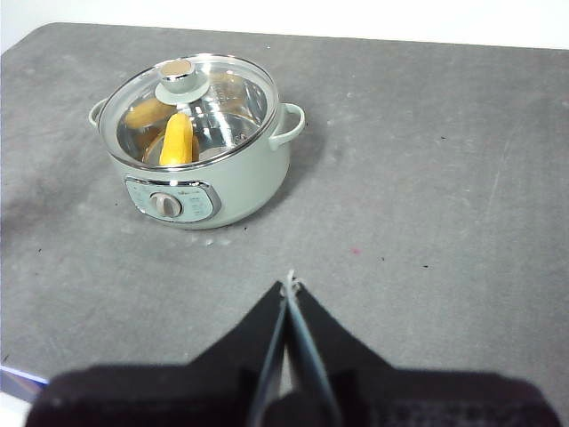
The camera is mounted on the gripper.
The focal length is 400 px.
- From this vantage point, how far off is the yellow corn at 178,140? Answer in a sentence.
- The camera is separated from the yellow corn at 178,140 by 55.9 cm.
- The spot at 292,158 is how far from the camera? Answer in a sentence.
- The z-distance from the camera to the spot at 292,158 is 64.4 cm.
- Is the camera closer to the spot at 331,242 than to the pot at 199,147?
- yes
- What's the distance to the spot at 126,361 from the camera position? Answer in a sentence.
- From the look of it, the spot at 126,361 is 46.6 cm from the camera.
- Which one is more distant from the lens: the spot at 478,224 or the spot at 303,174? Answer in a sentence.
- Comparing the spot at 303,174 and the spot at 478,224, the more distant object is the spot at 303,174.
- how far the yellow corn at 178,140 from the pot at 199,147
Answer in a sentence.
- The 3D distance between the yellow corn at 178,140 and the pot at 199,147 comes to 7.5 cm.
